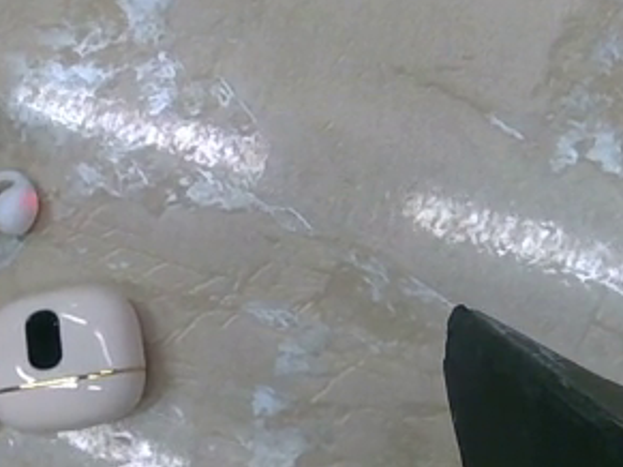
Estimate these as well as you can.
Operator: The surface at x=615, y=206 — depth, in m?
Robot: The depth is 0.255 meters.
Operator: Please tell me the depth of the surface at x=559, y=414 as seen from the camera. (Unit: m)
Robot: Maybe 0.104 meters.
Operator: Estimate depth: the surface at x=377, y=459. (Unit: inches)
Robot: I'd say 10.1 inches.
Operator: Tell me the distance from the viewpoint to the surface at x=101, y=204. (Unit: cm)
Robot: The depth is 28.3 centimeters.
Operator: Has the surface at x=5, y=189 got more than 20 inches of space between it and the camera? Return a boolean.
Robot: false
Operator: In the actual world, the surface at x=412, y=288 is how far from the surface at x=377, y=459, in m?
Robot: That's roughly 0.052 meters.
